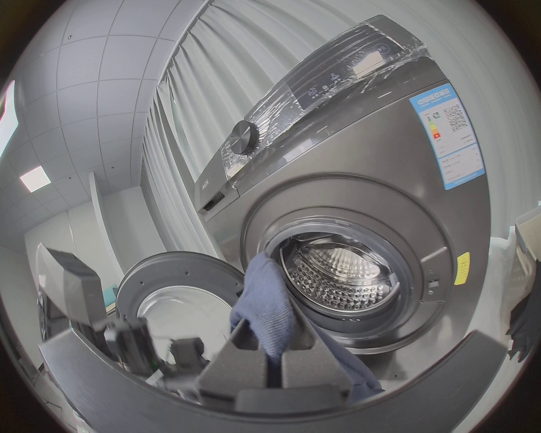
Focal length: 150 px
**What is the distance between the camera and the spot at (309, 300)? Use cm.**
39.7 cm.

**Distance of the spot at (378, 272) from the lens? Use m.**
0.456 m.

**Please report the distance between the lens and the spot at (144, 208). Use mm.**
3316 mm.

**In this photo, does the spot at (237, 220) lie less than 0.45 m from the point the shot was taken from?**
Yes.

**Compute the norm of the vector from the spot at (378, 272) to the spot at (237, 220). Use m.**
0.540 m.

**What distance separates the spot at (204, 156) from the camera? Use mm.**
1160 mm.

